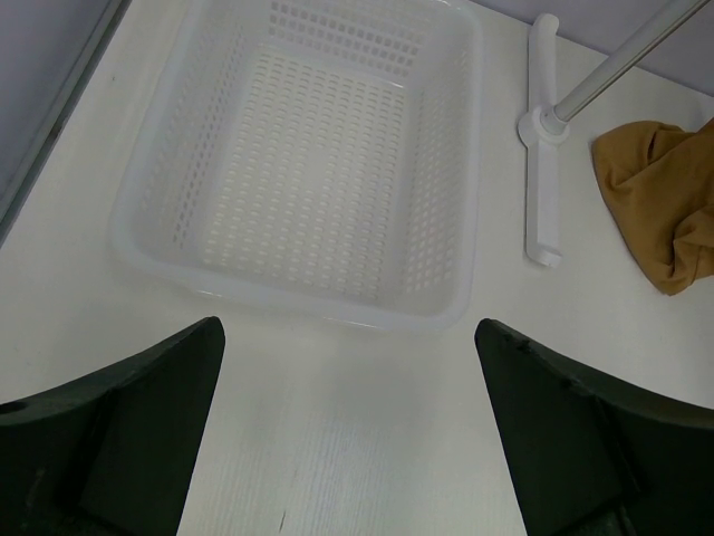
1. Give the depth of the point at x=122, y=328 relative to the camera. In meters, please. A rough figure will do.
0.36 meters
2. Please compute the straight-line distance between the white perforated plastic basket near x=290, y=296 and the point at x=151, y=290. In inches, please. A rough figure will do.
6 inches
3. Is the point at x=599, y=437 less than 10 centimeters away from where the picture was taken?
yep
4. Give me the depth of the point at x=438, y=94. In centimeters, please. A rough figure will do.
46 centimeters
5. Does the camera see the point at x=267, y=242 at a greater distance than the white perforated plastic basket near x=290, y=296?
yep
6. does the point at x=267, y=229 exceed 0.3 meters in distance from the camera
yep
